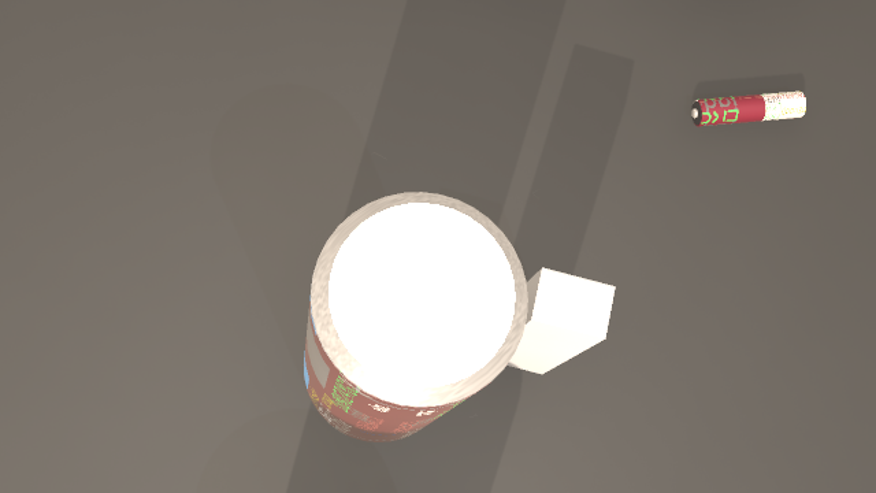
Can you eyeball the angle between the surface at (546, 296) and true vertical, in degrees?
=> 88°
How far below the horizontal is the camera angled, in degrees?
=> 74°
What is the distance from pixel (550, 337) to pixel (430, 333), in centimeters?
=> 8.3 cm
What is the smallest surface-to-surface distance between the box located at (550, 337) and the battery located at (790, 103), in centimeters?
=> 10.2 cm
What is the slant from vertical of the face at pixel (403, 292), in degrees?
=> 90°
